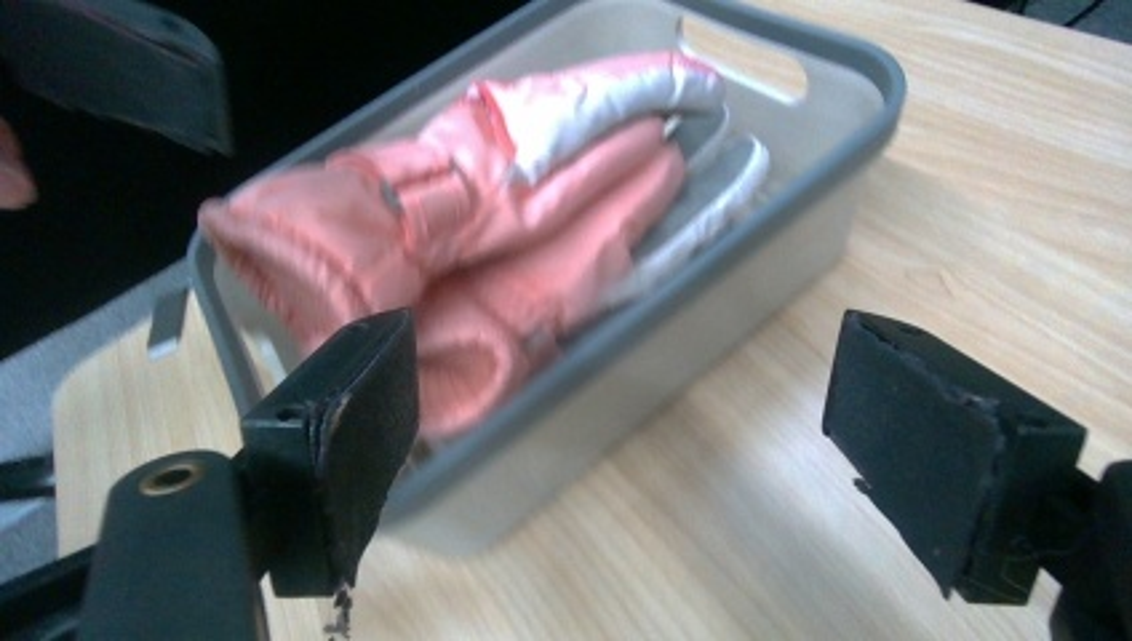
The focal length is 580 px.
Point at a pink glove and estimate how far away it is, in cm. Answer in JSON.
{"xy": [335, 233], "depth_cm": 17.1}
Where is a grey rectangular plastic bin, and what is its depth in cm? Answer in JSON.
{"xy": [847, 78], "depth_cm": 23.1}
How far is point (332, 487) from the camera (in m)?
0.065
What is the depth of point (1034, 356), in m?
0.228
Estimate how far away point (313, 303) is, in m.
0.177
